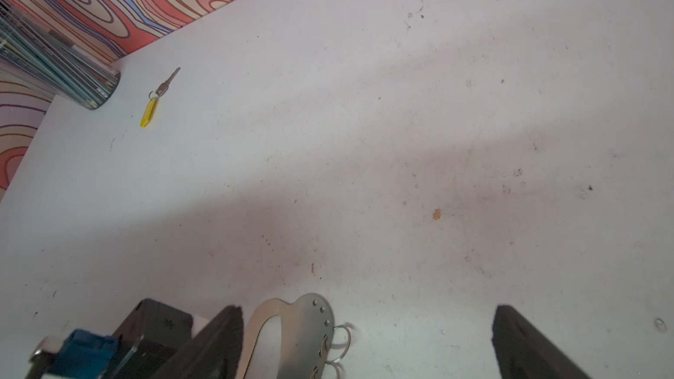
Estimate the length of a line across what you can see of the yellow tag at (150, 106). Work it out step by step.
Real size ≈ 4.7 cm
Opposite edges: (144, 126), (154, 96)
Size in pixels = √((154 - 144)² + (126 - 96)²) = 32 px
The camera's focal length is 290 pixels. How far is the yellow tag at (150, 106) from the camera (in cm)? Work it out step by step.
Distance from the camera = focal length · real size / size in pixels = 290 · 4.7 / 32 = 42.6 cm
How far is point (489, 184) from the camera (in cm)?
21.2
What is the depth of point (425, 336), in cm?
19.0
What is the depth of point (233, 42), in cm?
43.3
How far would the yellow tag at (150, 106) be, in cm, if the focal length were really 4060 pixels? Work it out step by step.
Distance from the camera = focal length · real size / size in pixels = 4060 · 4.7 / 32 = 596.3 cm
